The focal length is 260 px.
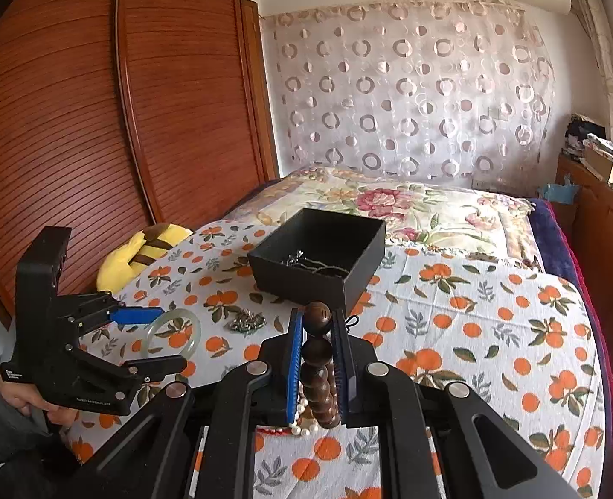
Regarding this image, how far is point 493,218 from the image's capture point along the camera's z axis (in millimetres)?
909

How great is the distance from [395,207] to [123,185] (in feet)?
3.594

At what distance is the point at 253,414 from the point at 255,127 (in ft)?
4.762

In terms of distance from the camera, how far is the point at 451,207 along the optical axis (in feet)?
3.365

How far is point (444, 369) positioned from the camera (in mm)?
198

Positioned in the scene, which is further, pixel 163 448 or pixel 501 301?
pixel 501 301

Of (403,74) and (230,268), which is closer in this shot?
(230,268)

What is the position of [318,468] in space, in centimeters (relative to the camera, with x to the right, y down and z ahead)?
(0.7, 16.3, 14.5)

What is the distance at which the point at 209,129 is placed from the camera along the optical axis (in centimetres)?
104.5

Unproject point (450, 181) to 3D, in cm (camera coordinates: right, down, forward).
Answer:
(113.8, -54.4, 181.9)

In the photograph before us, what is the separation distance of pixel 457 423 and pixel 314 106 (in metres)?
2.317

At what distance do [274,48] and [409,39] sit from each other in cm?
115.1

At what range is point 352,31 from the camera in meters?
1.491

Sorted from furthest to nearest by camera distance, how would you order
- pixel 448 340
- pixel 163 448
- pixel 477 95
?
1. pixel 477 95
2. pixel 448 340
3. pixel 163 448

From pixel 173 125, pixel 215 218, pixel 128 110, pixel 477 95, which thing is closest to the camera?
pixel 128 110

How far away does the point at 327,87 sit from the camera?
185.1cm

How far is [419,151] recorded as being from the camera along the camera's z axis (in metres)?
1.815

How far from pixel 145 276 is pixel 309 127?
207.1cm

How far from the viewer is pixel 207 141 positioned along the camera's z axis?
105.0cm

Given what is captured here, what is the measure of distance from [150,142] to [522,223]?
1.549 meters

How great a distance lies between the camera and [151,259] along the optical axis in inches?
23.84

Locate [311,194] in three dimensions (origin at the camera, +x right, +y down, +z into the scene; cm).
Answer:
(2.2, -26.8, 125.9)

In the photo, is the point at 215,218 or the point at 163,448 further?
the point at 215,218
